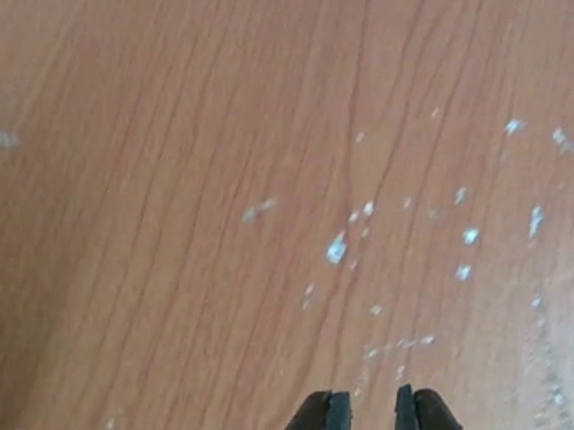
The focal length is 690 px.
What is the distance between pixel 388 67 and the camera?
0.228 meters

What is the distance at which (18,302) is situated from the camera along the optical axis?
0.605 feet

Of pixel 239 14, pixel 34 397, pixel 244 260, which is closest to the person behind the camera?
pixel 34 397

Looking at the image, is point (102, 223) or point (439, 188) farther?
point (439, 188)

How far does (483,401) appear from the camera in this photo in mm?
195

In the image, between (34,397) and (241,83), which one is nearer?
(34,397)

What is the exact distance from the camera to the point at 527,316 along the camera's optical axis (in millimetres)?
206

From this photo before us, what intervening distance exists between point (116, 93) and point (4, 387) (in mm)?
86

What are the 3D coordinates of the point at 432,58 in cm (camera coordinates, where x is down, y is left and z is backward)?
(-5.4, -5.1, -23.2)

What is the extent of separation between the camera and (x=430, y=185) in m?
0.216

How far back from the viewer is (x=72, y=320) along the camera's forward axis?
18.5 centimetres

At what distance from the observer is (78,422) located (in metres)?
0.177

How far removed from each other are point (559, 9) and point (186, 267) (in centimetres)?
17.1

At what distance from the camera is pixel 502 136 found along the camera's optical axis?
22.7 cm

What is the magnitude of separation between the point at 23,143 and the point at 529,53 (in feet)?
0.561

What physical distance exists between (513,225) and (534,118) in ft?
0.139

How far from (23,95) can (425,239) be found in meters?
0.125

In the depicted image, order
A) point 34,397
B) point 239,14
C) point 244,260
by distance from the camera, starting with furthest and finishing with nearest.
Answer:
point 239,14 → point 244,260 → point 34,397

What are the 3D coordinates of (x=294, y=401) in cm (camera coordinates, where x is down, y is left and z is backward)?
(5.0, -0.2, -18.7)

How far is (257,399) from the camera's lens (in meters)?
0.186

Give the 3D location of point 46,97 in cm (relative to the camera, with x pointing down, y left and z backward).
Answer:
(-3.4, 6.8, -20.4)

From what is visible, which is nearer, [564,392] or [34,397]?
[34,397]

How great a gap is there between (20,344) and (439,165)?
13.1 cm
